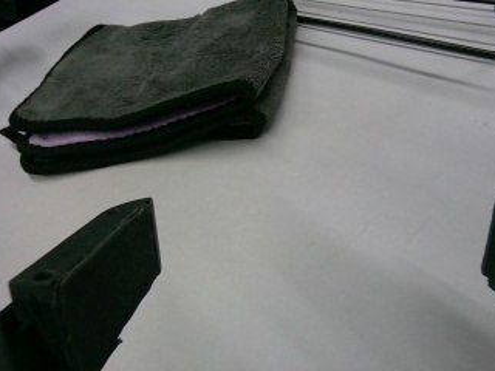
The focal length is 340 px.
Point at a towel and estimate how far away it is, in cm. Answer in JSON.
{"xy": [163, 85], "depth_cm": 22.0}
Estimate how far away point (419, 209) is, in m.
0.148
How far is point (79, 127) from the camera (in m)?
0.224
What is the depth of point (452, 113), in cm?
17.8
